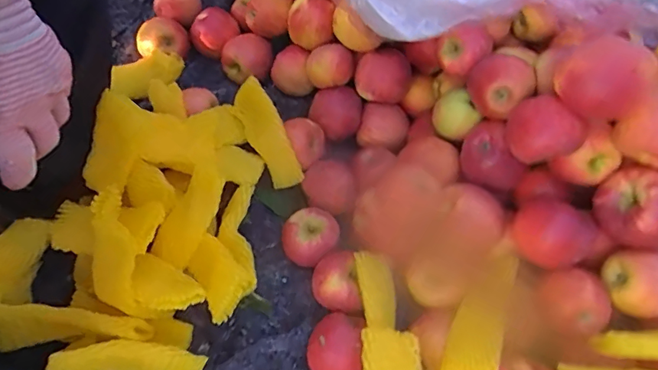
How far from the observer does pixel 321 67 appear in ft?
2.22

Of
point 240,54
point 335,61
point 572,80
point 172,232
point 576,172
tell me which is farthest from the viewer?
point 240,54

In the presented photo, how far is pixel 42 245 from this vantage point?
2.054ft

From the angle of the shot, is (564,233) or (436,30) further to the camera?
(436,30)

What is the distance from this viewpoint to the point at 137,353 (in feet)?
1.71

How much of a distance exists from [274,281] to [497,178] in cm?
30.7

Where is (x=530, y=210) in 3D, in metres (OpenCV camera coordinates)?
(0.226, 0.028, 0.525)

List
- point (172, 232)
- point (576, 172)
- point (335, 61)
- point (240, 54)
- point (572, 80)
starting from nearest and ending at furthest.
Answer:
point (572, 80) < point (576, 172) < point (172, 232) < point (335, 61) < point (240, 54)

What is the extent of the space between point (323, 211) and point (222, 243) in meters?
0.14

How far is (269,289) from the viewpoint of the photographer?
2.029ft

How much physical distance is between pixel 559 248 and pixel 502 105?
0.18 metres

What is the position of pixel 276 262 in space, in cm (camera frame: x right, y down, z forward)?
(-6.9, 10.2, 63.3)

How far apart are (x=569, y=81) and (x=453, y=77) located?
0.17 metres

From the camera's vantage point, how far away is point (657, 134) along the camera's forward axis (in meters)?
0.45

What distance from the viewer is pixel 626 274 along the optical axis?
1.642 ft

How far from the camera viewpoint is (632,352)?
458mm

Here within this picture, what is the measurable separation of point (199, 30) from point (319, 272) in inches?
17.22

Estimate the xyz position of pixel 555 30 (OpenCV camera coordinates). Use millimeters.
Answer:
(284, -194, 580)

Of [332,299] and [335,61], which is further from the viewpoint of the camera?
[335,61]

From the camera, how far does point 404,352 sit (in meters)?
0.48

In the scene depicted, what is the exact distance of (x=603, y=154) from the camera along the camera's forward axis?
0.51 m

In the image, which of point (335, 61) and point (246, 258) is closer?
point (246, 258)

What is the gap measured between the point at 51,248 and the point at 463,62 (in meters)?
0.59
